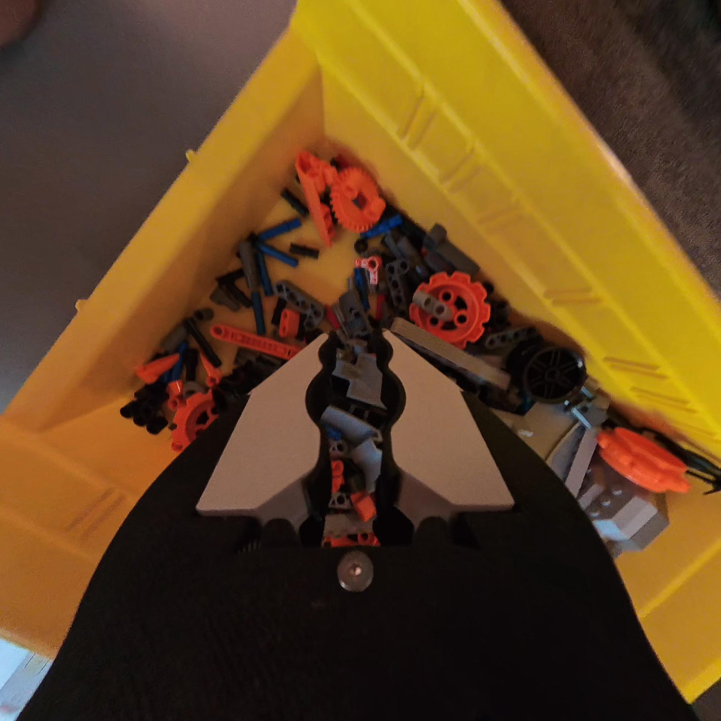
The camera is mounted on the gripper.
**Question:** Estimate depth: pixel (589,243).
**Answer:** Roughly 10.0 centimetres

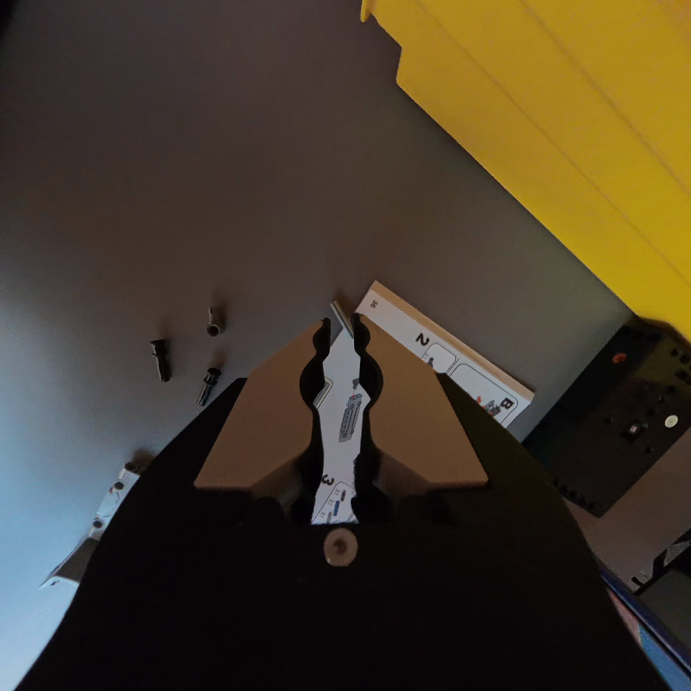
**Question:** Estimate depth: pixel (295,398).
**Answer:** Roughly 8.6 centimetres

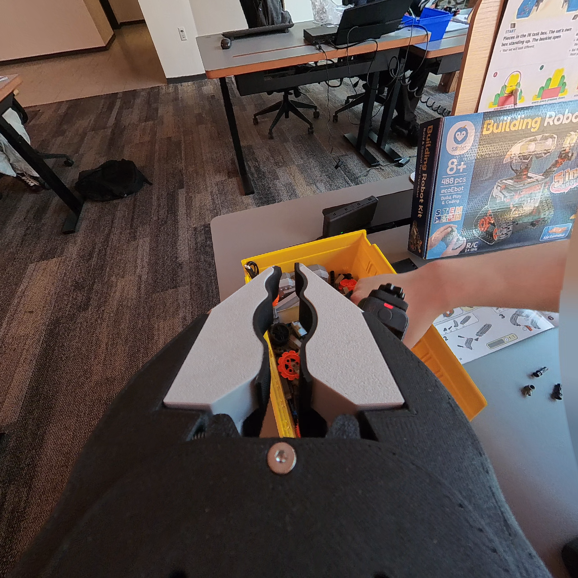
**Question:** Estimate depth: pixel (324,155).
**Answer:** Roughly 210.2 centimetres

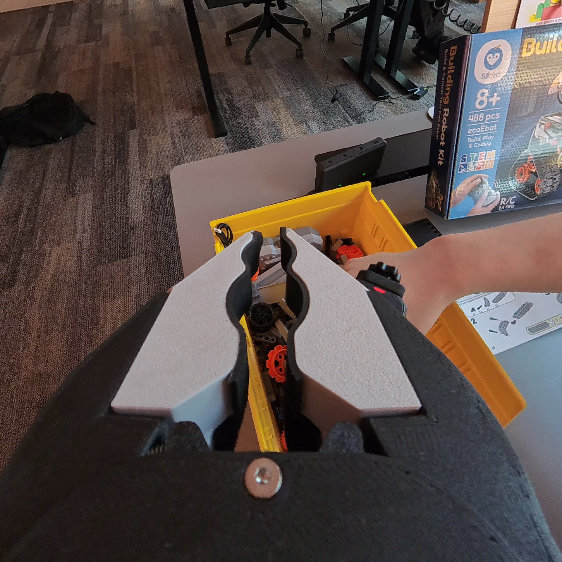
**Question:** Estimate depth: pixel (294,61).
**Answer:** Roughly 219.1 centimetres

